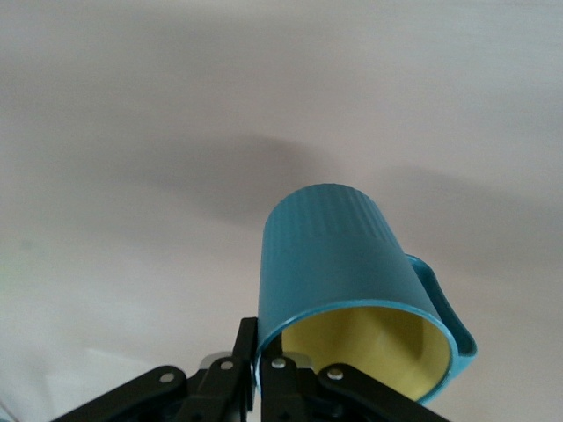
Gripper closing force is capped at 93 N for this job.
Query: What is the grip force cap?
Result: 93 N
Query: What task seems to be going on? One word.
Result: Grasping
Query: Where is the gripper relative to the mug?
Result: The black gripper is at the mug's rim, with one finger inside it and one outside.
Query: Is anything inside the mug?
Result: No, it looks empty
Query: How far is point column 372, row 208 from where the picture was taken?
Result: 18.6 centimeters
